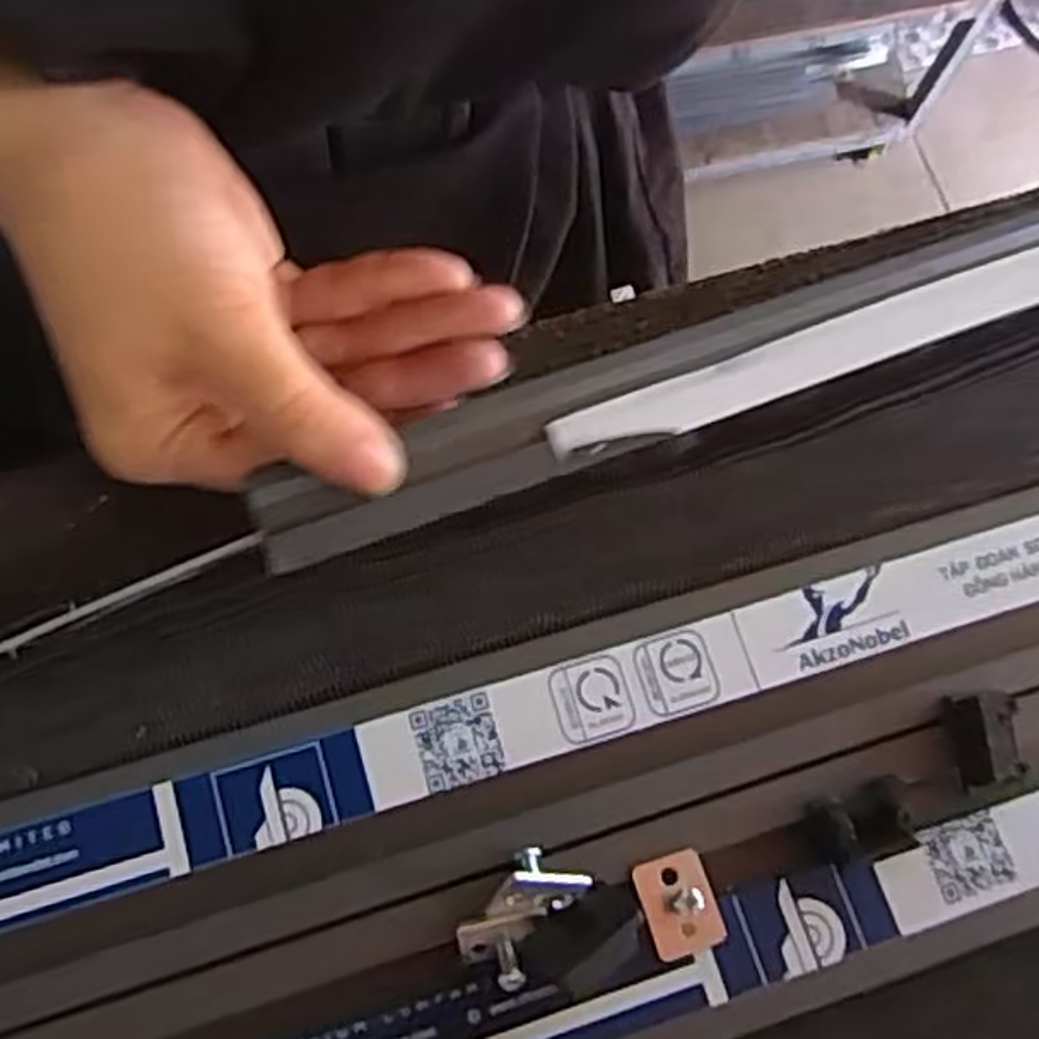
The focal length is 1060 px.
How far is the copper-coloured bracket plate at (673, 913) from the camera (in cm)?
23.7
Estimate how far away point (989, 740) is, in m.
0.244
